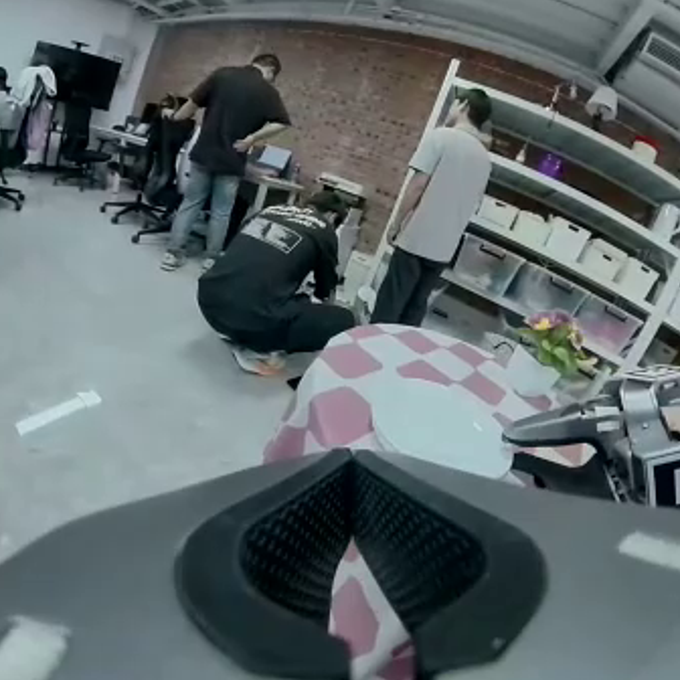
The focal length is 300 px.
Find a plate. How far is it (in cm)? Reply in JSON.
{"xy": [438, 432], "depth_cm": 29.3}
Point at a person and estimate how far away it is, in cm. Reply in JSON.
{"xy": [264, 282], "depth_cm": 112.8}
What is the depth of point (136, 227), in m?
2.324
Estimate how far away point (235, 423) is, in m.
1.010
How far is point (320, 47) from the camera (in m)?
2.537
